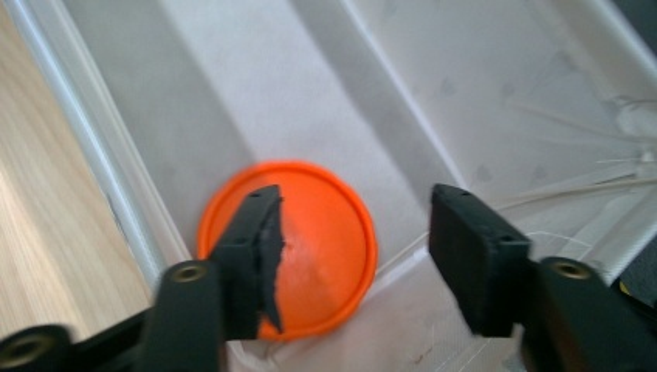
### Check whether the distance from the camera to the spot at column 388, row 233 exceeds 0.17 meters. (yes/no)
yes

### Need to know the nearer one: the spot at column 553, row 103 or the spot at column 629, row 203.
the spot at column 629, row 203

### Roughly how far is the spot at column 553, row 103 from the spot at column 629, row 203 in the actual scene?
about 0.090 meters

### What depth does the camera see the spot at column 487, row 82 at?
about 0.291 meters

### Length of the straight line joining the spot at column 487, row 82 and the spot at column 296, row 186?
about 0.188 meters

